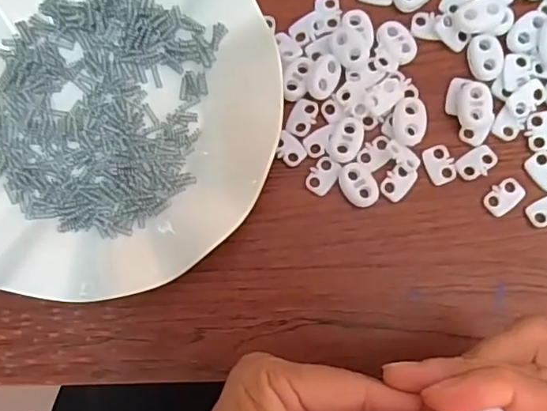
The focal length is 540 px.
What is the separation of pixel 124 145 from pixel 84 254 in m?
0.06

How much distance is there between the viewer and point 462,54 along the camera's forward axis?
0.29m

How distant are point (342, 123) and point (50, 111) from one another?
0.487 feet

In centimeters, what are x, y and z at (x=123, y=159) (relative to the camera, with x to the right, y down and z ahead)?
(-7.6, -2.3, 26.9)

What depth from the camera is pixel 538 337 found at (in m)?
0.20

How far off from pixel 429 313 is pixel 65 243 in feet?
0.60

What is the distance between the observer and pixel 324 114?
27.9 cm

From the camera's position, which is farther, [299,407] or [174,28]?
[174,28]

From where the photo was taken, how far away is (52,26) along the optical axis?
28.3 cm

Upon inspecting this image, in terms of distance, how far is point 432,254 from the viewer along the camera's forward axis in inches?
10.54

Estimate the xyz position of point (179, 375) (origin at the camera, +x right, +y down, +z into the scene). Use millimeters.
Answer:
(-47, 84, 256)

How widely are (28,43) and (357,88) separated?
0.559ft

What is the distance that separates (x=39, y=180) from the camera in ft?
0.88

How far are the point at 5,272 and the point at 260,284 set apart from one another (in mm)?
123

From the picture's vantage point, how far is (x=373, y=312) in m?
0.26

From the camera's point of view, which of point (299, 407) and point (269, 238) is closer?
point (299, 407)

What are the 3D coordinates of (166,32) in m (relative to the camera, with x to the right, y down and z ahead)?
(-0.055, -0.086, 0.279)

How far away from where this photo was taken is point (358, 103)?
0.901ft

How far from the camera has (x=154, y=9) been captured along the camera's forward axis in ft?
0.92

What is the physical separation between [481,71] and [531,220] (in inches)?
3.01
